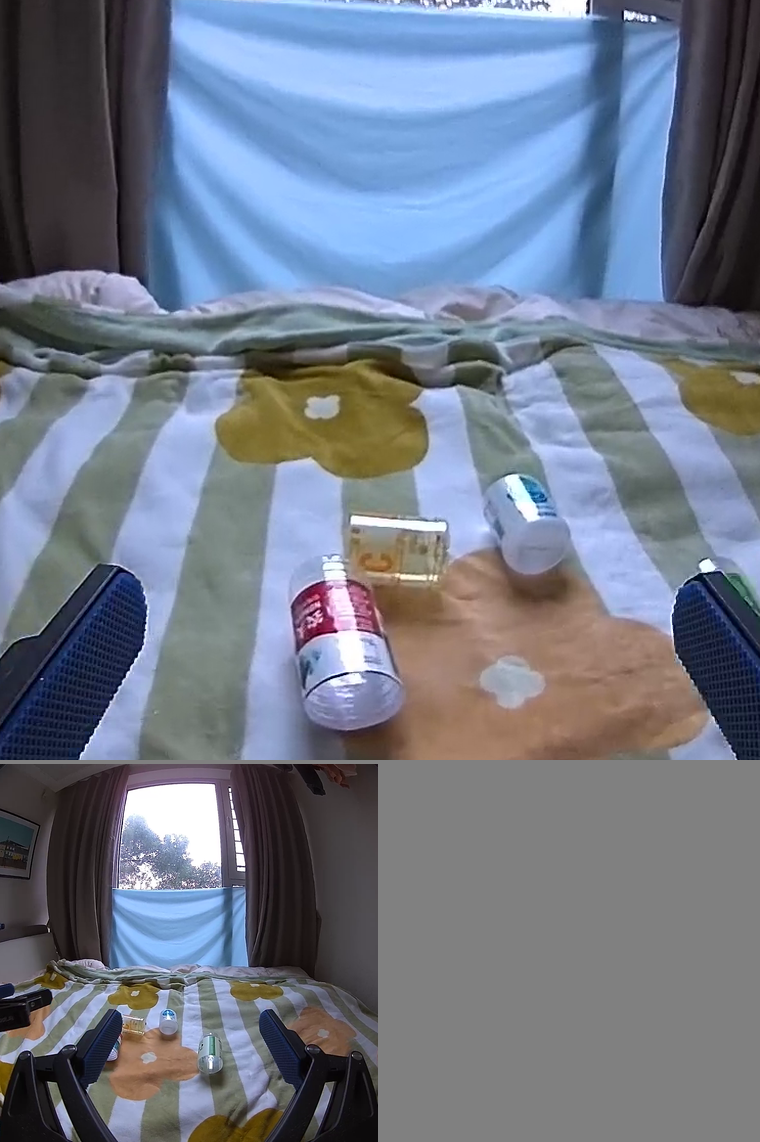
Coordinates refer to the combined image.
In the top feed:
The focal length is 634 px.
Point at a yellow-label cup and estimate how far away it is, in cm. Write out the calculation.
Location: (397, 548)
Opposite edges: (347, 549), (448, 555)
Size in pixels = √((448 − 347)² + (555 − 549)²) = 101 px
Actual size ≈ 8.6 cm
Distance = focal length × actual size ÷ size in pixels = 634 × 8.6 ÷ 101 = 54.0 cm
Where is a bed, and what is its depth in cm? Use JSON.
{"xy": [105, 482], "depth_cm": 62.3}
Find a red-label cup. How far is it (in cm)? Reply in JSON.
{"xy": [343, 640], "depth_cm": 38.3}
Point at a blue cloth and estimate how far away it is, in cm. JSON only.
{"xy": [402, 155], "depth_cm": 116.4}
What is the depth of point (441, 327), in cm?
95.2
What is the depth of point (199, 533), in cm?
58.3
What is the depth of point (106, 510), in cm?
58.9
